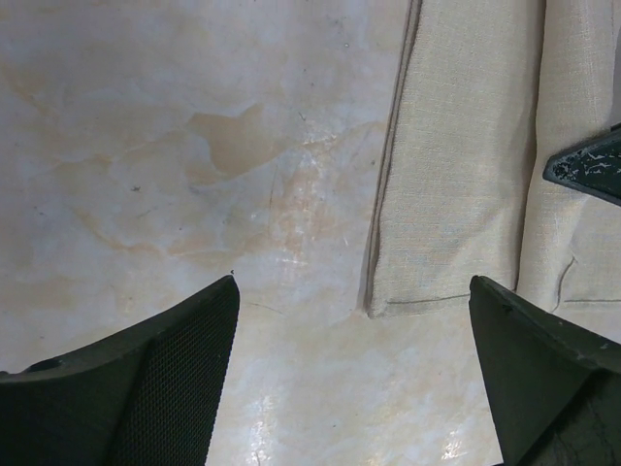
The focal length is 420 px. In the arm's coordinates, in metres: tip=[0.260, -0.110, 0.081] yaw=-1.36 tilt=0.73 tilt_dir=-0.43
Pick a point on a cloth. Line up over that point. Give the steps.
Cloth: pixel (526, 75)
Where the gripper would land: (288, 235)
Error right in the image ≈ 0.147 m
Error up in the image ≈ 0.079 m
Image right, in the arm's axes = (cos(yaw), sin(yaw)) = (cos(-1.36), sin(-1.36)) = (0.209, -0.978)
Image up, in the arm's axes = (-sin(yaw), cos(yaw)) = (0.978, 0.209)
Move = error right × image right + error up × image up = 0.147 × (0.209, -0.978) + 0.079 × (0.978, 0.209) = (0.108, -0.127) m
Goal = tip + move = (0.260, -0.110) + (0.108, -0.127) = (0.368, -0.237) m
Distance to move = √(0.108² + (-0.127)²) = 0.167 m
Lined up before the move (within 0.02 m)? 0.167 ≥ 0.02, so no
